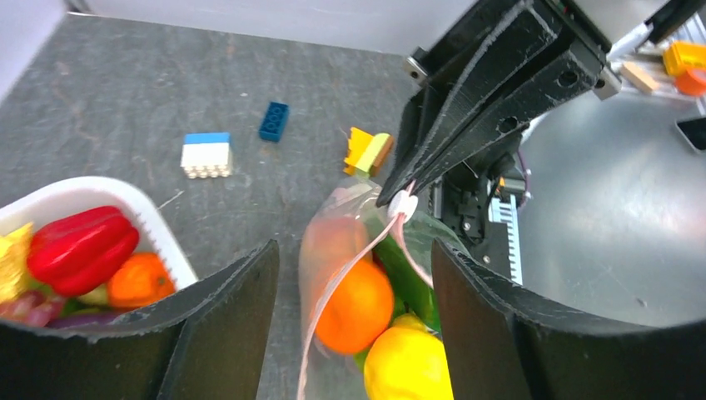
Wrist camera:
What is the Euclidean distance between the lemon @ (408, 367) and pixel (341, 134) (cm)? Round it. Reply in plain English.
Going straight from the lemon @ (408, 367) to pixel (341, 134) covers 42 cm.

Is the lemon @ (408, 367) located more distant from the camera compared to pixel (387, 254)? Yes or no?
No.

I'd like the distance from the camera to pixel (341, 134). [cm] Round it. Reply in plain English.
Measured from the camera, pixel (341, 134) is 60 cm away.

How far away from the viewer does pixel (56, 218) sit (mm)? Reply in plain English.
Relative to the camera, pixel (56, 218) sits at a depth of 375 mm.

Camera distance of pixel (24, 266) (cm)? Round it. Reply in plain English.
Along the camera's viewing axis, pixel (24, 266) is 33 cm out.

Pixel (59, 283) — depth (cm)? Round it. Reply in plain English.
Pixel (59, 283) lies at roughly 34 cm from the camera.

